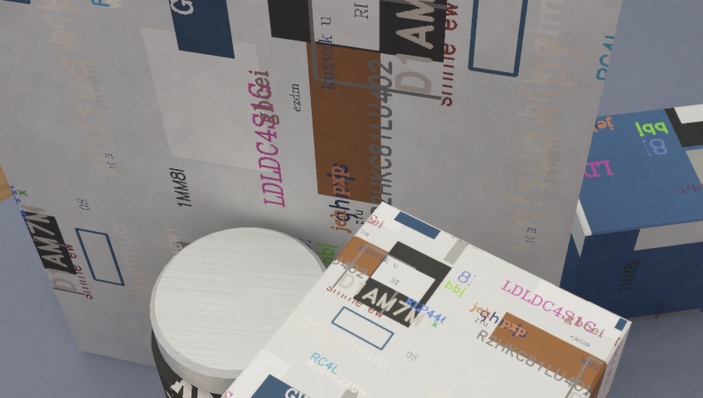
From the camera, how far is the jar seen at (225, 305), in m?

It's about 0.344 m away.

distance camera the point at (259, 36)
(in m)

Around 0.302 m.

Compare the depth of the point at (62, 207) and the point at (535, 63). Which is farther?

The point at (62, 207) is deeper.

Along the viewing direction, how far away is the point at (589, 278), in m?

That's 0.452 m.

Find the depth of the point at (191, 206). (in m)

Maybe 0.374 m.

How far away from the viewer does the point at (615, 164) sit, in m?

Depth: 0.452 m.

